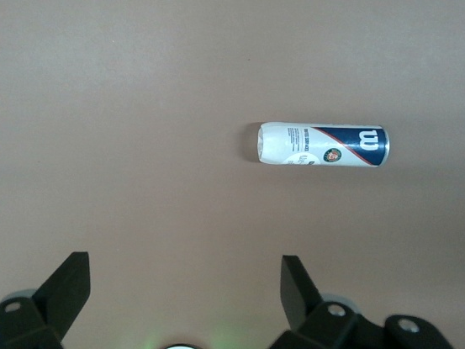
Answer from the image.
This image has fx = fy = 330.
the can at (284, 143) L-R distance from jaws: right by 0.140 meters
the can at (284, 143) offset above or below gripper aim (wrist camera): up by 0.041 meters
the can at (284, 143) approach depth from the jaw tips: 0.383 meters
